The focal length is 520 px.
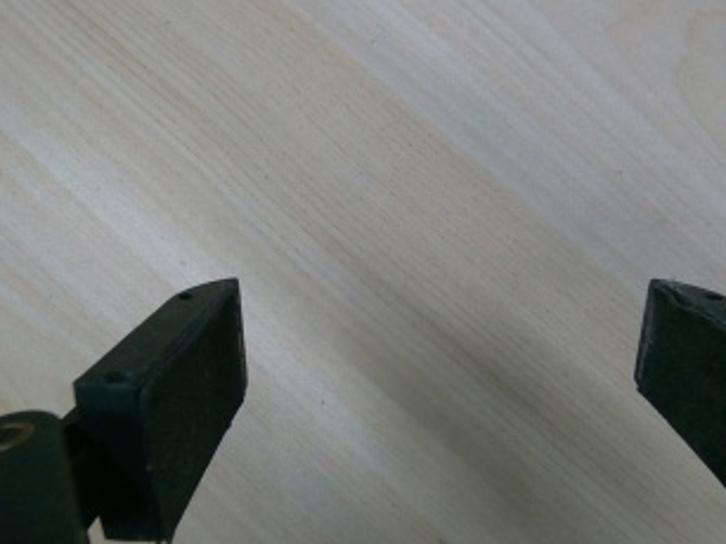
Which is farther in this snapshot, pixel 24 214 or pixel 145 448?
pixel 24 214

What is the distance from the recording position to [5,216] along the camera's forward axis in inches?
6.17

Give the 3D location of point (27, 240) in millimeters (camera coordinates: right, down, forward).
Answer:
(-97, -9, 156)

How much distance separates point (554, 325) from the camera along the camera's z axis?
5.28 inches

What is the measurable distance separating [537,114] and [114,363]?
4.64 inches

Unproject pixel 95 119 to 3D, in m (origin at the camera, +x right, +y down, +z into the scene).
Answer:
(-0.077, -0.044, 0.154)

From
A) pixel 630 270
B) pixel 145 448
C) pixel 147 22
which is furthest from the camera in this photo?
pixel 147 22

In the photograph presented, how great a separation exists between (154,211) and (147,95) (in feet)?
0.111

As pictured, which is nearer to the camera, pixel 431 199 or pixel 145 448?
pixel 145 448

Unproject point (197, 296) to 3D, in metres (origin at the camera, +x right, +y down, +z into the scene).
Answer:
(-0.028, 0.004, 0.090)

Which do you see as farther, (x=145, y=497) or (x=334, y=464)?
(x=334, y=464)

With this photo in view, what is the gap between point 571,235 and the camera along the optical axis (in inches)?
5.29

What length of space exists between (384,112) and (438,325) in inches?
2.39

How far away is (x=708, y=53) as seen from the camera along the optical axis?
5.15 inches

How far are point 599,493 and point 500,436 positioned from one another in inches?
1.17

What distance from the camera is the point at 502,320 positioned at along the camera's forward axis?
5.36 inches

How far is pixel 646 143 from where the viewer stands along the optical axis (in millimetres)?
132

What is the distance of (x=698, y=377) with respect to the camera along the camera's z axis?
0.077 metres

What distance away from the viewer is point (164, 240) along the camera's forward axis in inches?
5.90

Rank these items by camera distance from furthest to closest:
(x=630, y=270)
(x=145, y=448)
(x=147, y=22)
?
(x=147, y=22), (x=630, y=270), (x=145, y=448)

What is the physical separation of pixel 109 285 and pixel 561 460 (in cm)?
13.4

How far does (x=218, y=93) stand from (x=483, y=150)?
7.7cm

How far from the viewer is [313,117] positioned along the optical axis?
5.72 inches
